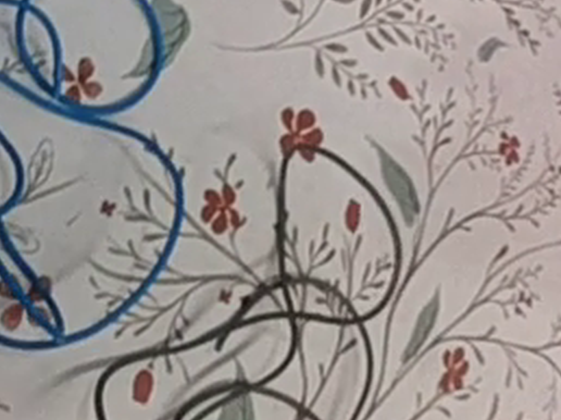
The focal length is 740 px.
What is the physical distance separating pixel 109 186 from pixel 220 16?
60mm

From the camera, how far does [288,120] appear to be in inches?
8.30

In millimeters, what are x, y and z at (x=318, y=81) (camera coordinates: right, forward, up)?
(12, 220, 38)

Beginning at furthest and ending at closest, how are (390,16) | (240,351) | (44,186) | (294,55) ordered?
(390,16) > (294,55) > (240,351) > (44,186)

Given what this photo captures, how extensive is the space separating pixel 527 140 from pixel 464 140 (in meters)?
0.042

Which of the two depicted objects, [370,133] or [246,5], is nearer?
[246,5]

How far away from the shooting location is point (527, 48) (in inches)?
11.66

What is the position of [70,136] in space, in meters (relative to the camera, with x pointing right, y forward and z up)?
(-0.049, 0.169, 0.018)

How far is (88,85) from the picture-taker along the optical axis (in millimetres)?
174

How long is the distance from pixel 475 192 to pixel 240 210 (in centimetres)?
10.2

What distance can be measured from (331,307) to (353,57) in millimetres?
78

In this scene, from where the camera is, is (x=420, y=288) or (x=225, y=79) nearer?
(x=225, y=79)

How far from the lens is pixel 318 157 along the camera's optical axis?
216mm

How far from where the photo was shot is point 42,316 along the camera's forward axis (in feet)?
0.524

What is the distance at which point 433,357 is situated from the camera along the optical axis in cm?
23.6

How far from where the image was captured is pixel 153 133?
7.21 inches

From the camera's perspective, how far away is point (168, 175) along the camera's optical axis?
7.26 inches

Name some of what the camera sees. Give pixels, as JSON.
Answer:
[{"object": "blue cable", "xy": [18, 109]}, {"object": "thin black cable", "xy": [255, 403]}]
